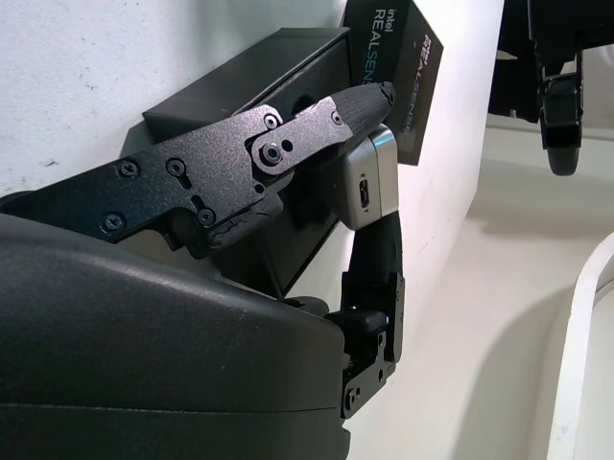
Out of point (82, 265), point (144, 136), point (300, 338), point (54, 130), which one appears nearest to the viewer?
point (82, 265)

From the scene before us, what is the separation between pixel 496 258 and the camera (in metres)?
1.07

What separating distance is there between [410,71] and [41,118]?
0.20 metres

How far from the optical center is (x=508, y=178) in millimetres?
1204

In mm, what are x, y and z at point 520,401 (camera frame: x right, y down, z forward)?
(498, 412, 905)

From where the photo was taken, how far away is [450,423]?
90.2 cm

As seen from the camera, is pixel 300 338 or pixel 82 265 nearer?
pixel 82 265

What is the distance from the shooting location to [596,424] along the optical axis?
0.76 metres

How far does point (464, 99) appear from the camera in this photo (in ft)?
1.88

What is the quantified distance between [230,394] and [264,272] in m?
0.09

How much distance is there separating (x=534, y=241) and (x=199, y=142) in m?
1.19

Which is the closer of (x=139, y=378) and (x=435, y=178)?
(x=139, y=378)

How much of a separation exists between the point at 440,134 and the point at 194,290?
50.0 centimetres

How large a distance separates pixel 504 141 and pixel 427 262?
34.92 inches

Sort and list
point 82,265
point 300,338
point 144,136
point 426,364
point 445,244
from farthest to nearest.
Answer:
point 426,364, point 445,244, point 144,136, point 300,338, point 82,265

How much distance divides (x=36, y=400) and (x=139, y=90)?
11.0cm

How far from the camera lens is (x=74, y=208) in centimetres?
6.6

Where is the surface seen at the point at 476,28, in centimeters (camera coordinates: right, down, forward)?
(22.7, -28.5, 52.4)

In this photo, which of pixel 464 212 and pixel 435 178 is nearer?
pixel 435 178

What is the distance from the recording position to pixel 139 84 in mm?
126

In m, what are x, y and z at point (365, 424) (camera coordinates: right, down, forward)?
(0.080, 0.308, 0.597)

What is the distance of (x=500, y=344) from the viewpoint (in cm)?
97.3

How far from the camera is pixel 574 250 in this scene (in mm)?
1034
